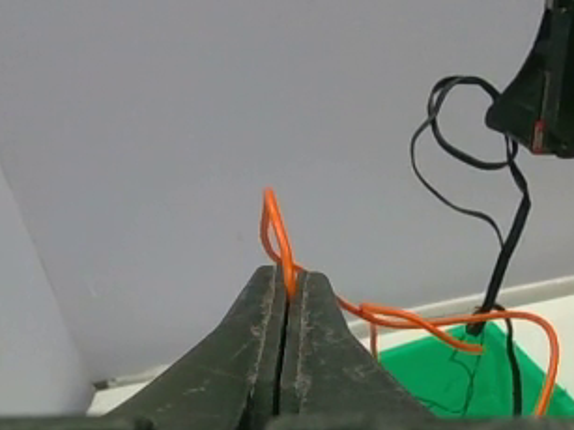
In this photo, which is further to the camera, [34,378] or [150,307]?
[150,307]

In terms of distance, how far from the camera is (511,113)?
46.6cm

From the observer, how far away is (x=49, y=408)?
2.469 feet

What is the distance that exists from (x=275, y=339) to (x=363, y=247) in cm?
70.1

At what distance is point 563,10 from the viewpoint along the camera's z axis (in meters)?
0.39

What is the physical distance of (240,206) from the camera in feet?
2.56

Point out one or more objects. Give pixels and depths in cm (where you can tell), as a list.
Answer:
- green bin [432, 369]: 61.5 cm
- orange wire [457, 318]
- black wire [507, 232]

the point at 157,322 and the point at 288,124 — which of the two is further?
the point at 157,322

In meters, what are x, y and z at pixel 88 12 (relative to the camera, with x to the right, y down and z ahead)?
(-0.185, -0.190, 0.690)

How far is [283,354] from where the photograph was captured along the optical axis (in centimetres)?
9.9

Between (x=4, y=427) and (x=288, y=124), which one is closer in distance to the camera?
(x=4, y=427)

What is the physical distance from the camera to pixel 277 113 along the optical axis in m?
0.73

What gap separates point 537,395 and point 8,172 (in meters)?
0.55

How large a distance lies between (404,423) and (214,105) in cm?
71.1

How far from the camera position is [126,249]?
0.80 meters

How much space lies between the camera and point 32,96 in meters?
0.73

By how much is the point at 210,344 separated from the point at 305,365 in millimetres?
16

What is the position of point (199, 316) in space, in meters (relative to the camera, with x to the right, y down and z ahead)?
(-0.099, 0.115, 0.838)
